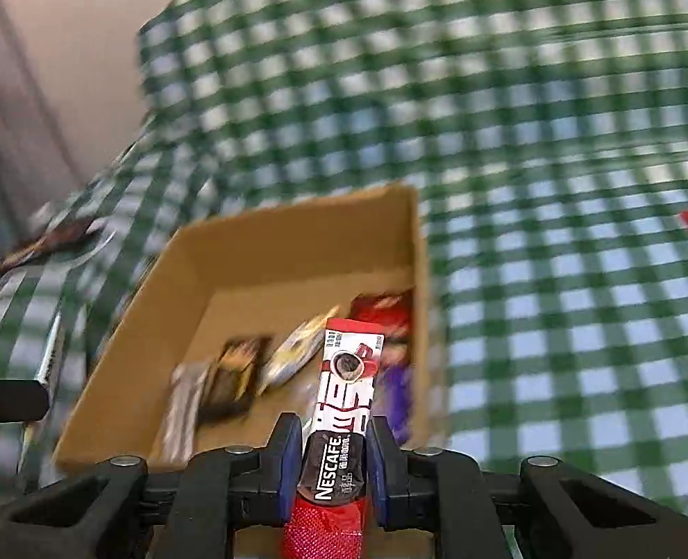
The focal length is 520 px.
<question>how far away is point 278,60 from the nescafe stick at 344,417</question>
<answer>Around 74.4 cm.</answer>
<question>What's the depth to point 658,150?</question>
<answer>66.7 cm, roughly.</answer>
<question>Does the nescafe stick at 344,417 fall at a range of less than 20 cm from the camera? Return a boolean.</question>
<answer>True</answer>
